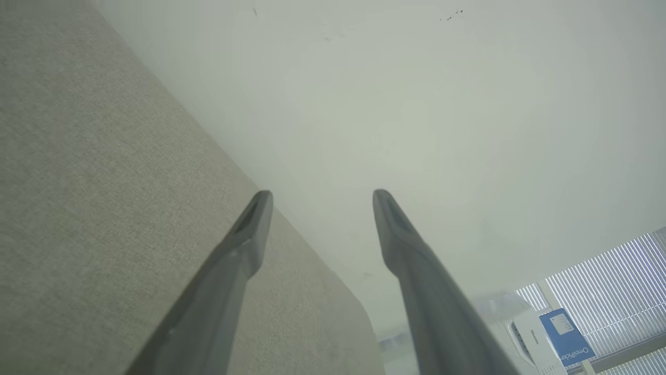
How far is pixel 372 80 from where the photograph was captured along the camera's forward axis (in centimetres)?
56.1

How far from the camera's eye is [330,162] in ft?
2.136

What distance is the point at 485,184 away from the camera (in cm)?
75.7

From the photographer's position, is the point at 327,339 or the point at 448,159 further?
the point at 448,159

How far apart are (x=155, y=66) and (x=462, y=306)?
0.624m

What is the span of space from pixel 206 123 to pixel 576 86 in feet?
3.016

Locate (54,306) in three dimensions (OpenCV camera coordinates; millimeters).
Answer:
(-165, 77, 140)

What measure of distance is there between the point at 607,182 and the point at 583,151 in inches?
7.63

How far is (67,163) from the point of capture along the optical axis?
18.4 cm

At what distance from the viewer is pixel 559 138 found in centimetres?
70.0

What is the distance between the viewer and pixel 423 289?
63 mm

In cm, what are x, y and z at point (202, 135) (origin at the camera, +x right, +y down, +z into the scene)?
(-19.6, -6.6, 38.5)

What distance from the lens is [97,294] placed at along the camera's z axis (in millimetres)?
163

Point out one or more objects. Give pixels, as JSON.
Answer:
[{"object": "white box", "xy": [530, 333]}, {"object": "blue label", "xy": [564, 336]}]

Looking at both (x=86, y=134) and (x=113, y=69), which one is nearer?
(x=86, y=134)

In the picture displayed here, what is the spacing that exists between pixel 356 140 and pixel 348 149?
2.9cm

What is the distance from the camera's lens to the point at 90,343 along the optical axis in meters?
0.147
